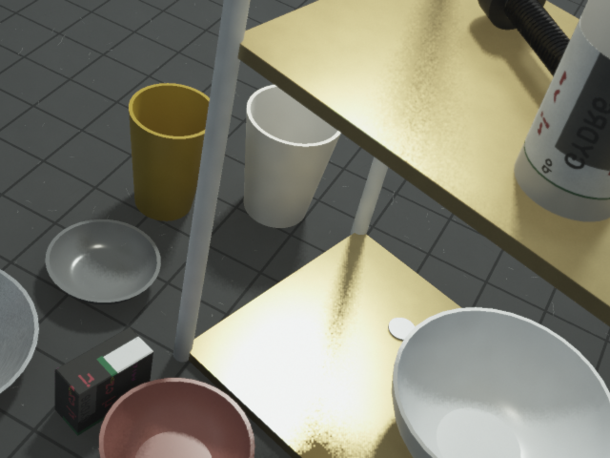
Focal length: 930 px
Find the distance between the point at <71, 9> and the camera. I need it in centimeters.
Answer:
Depth: 101.8 cm.
Find the distance between the cup at <283, 163> and the camera. I need it in centimeters.
Answer:
Depth: 77.0 cm.
Find the distance between the box at <101, 379> and the camera. I need it in centimeters.
Answer:
Depth: 62.8 cm.
Find the distance between the point at <441, 337> and the camera. I need it in centimeters.
Answer:
Depth: 70.7 cm.
